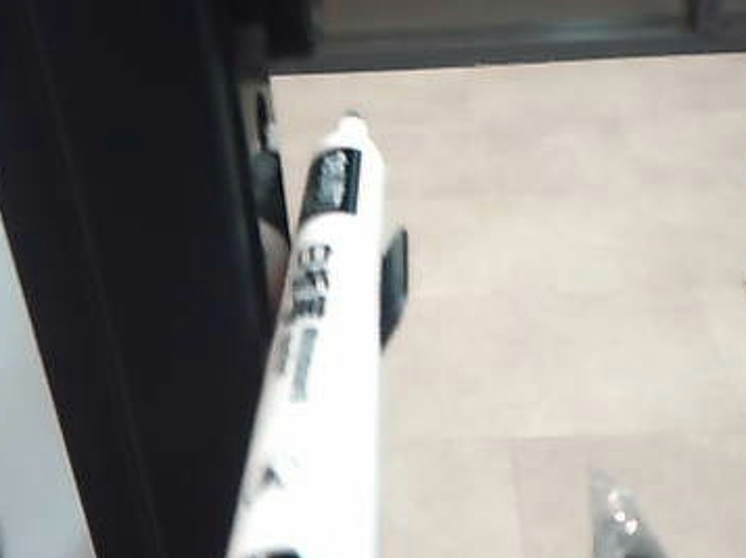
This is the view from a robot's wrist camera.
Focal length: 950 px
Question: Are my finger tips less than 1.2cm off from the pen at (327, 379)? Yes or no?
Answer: No.

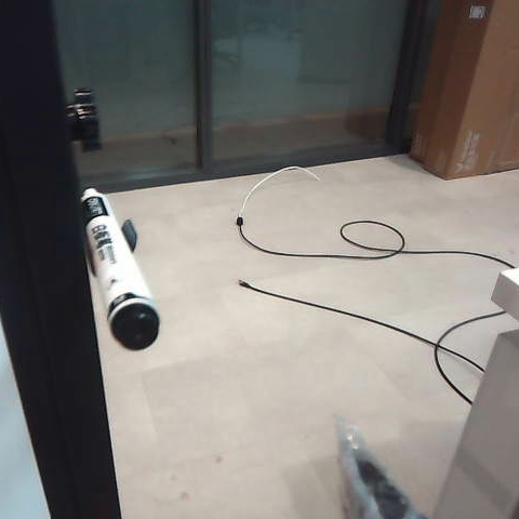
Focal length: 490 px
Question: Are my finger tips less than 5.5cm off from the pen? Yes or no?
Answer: No.

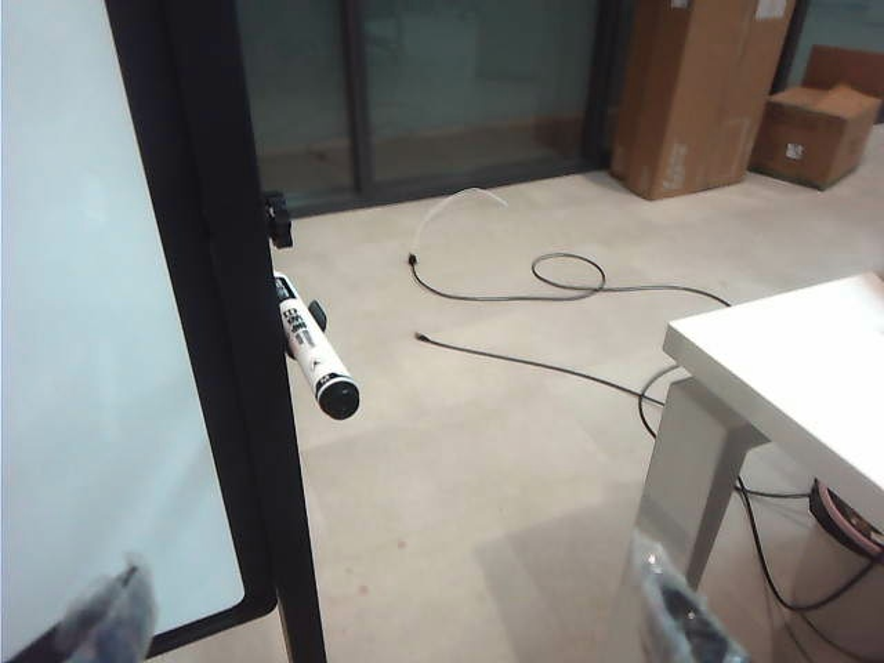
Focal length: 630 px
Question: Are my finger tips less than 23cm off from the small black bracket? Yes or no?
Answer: Yes.

